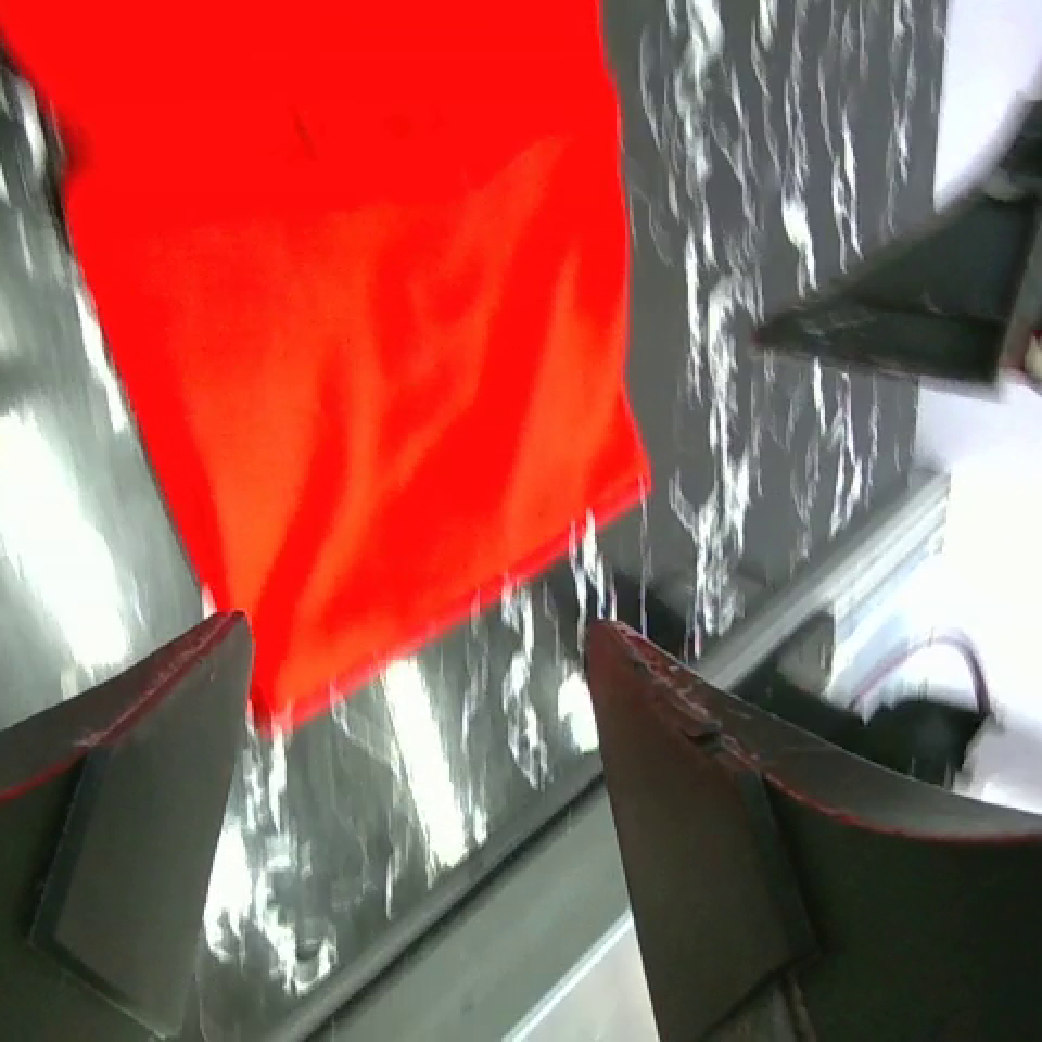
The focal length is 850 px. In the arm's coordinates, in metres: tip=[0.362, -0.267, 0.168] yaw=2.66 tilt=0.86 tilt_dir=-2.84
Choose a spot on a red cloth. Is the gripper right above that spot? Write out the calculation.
Red cloth: at (350, 229)
Going straight down, the gripper lands at: (95, 469)
Offset right in the image: about 0.087 m
Offset up in the image: about 0.075 m
Image right, in the arm's axes = (cos(yaw), sin(yaw)) = (cos(2.66), sin(2.66)) = (-0.886, 0.463)
Image up, in the arm's axes = (-sin(yaw), cos(yaw)) = (-0.463, -0.886)
Move = offset right * image right + offset up * image up = 0.087 * (-0.886, 0.463) + 0.075 * (-0.463, -0.886) = (-0.112, -0.026) m
Goal = tip + move = (0.362, -0.267) + (-0.112, -0.026) = (0.250, -0.293) m
Distance to move = sqrt((-0.112)^2 + (-0.026)^2) = 0.115 m
Lined up (within 0.02 m)? 0.115 >= 0.02, so no
